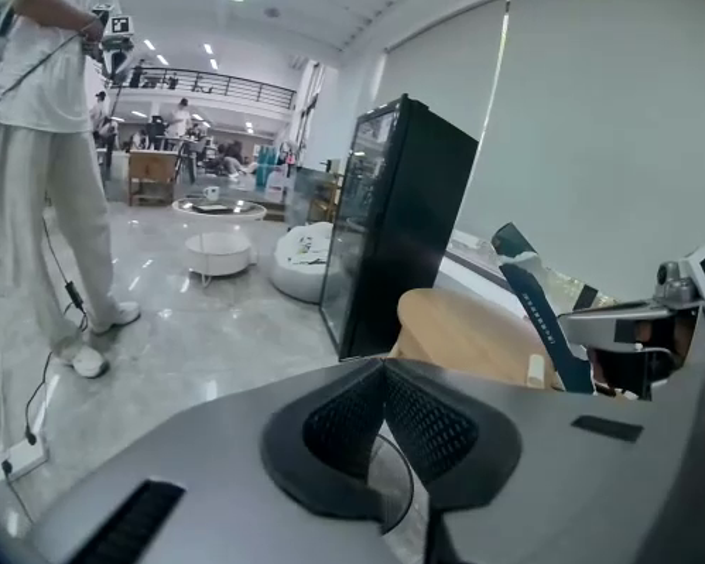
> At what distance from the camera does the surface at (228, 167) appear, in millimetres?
Close to 4715 millimetres.
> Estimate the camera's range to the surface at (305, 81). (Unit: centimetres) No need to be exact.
Close to 446 centimetres.
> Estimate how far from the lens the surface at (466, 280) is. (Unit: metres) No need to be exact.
It's about 1.09 metres away.
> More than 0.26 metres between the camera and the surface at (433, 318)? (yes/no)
Yes.
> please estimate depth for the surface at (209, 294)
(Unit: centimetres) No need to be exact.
About 116 centimetres.
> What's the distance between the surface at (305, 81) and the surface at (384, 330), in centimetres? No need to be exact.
It comes to 689 centimetres.
